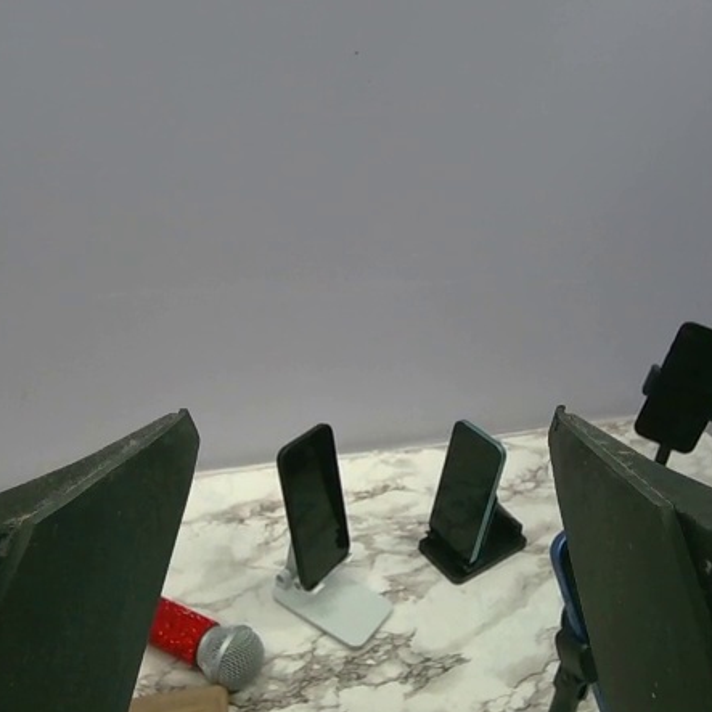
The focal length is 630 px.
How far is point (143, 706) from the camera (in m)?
0.489
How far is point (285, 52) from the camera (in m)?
0.619
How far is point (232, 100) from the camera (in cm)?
62.1
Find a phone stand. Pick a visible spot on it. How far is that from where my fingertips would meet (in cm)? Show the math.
Where the fingertips would meet: pixel (371, 431), depth ≈ 14.9 cm
Phone stand: pixel (341, 608), depth ≈ 61.6 cm
Ahead = object depth − fingertip depth = 61.6 − 14.9 = 46.7 cm
Right of the fingertips ≈ -4.9 cm
Down from the fingertips ≈ 23.3 cm
Total distance = √(ahead² + right² + down²) = √(46.7² + (-4.9)² + 23.3²) = 52.4 cm
